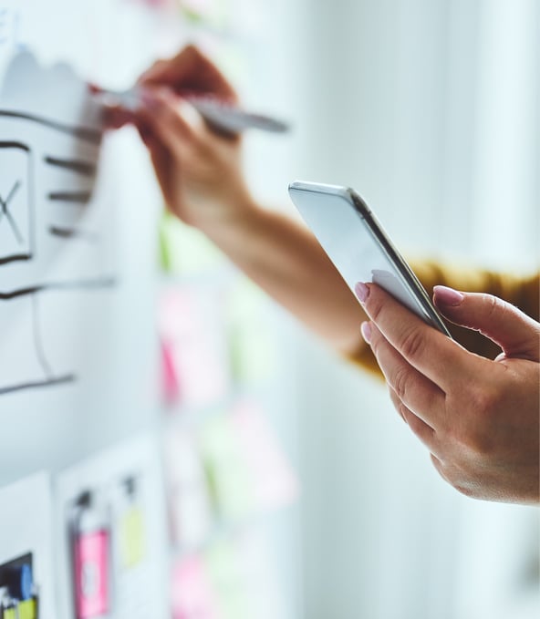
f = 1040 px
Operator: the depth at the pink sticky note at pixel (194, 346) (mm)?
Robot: 729 millimeters
